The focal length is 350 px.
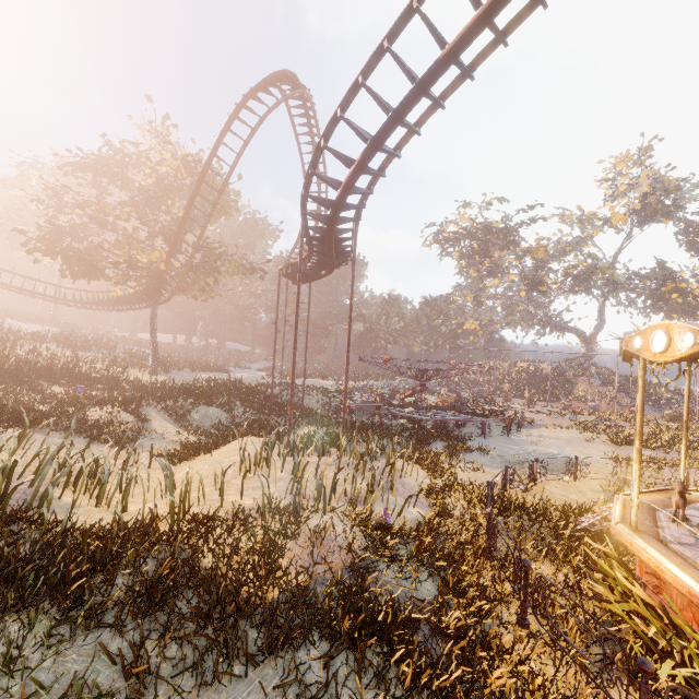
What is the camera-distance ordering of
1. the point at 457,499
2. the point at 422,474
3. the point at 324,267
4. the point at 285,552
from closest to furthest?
the point at 285,552 < the point at 457,499 < the point at 422,474 < the point at 324,267

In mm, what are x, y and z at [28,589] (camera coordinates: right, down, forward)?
(-3923, 2934, 4277)

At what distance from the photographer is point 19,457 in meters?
9.55

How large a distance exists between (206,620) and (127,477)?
7.21m

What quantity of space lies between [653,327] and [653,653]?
545 cm

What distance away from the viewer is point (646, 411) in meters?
38.0

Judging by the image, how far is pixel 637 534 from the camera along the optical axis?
6.42m

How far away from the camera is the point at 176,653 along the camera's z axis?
4.35m

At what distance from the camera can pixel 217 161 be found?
30984mm

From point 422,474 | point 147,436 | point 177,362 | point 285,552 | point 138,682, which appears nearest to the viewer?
point 138,682

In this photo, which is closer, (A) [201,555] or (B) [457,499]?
(A) [201,555]

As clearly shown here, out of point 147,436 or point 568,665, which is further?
point 147,436

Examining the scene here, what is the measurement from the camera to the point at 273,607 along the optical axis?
4848mm

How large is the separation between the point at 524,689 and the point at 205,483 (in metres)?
8.20

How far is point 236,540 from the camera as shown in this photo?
649 cm

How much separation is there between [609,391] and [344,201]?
45.3 meters

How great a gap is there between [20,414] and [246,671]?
38.4 ft

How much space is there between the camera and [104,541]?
6.50 metres

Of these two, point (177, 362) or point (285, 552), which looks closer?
point (285, 552)

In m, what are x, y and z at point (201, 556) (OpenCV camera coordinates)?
(-2.59, 3.62, 6.11)

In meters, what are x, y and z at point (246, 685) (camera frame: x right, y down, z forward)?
(-1.17, 3.82, 3.97)

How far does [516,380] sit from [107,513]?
1912 inches

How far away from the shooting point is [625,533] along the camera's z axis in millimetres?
6402
